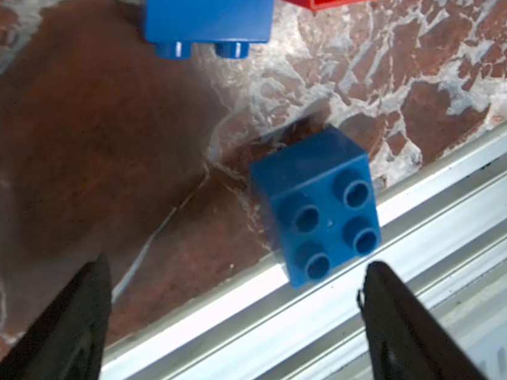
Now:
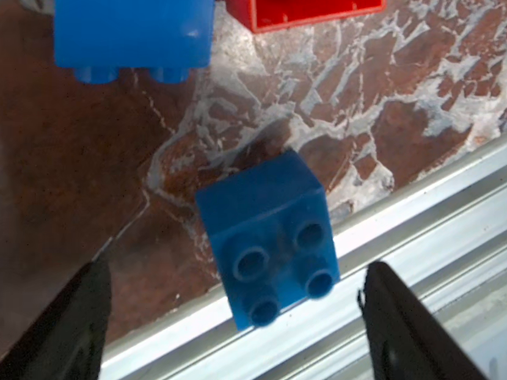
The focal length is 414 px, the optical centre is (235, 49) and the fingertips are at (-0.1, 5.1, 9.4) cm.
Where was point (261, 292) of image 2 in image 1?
[315, 250]
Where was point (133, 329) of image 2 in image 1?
[192, 297]
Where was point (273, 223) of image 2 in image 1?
[325, 185]
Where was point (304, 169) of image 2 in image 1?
[346, 140]
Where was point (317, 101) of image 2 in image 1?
[354, 81]
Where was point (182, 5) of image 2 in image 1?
out of view
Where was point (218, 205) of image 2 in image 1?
[271, 173]
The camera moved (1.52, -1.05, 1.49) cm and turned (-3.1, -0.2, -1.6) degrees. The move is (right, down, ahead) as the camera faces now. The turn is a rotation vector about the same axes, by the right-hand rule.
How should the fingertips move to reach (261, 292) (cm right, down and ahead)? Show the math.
Match in image 1: (315, 250)
Lens distortion: small
With the camera's turn undone = (315, 250) rotated by (3.1, 0.2, 1.6) degrees = (309, 225)
Shift in y = 225 - 292 = -67 px
Pixels from centre = 225 - 49 = 176 px
Depth = (focal length · move down - pixels from centre · move ahead) / shift = (414 · (-1.05) - 176 · 1.49) / (-67) = (-434.7 - 262.24) / (-67) = -696.94 / (-67) = 10.4 cm
Right of the camera ≈ 0.7 cm
Down from the camera ≈ 5.7 cm
From the fingertips = (right, down, depth) - fingertips = (0.7, 5.7, 10.4) - (-0.1, 5.1, 9.4) = (0.8, 0.6, 1.0) cm
If I closed now, would that point be between the fingertips? maybe
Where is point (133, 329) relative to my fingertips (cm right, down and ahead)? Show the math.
Match in image 1: (192, 297)
Lens distortion: small
With the camera's turn undone = (192, 297) rotated by (3.1, 0.2, 1.6) degrees = (188, 266)
Shift in y = 266 - 329 = -63 px
Pixels from centre = 266 - 49 = 217 px
Depth = (focal length · move down - pixels from centre · move ahead) / shift = (414 · (-1.05) - 217 · 1.49) / (-63) = (-434.7 - 323.33) / (-63) = -758.03 / (-63) = 12.0 cm
Right of the camera ≈ -3.0 cm
Down from the camera ≈ 7.6 cm
From the fingertips = (right, down, depth) - fingertips = (-3.0, 7.6, 12.0) - (-0.1, 5.1, 9.4) = (-2.9, 2.5, 2.6) cm
If I closed now, would that point be between the fingertips? no
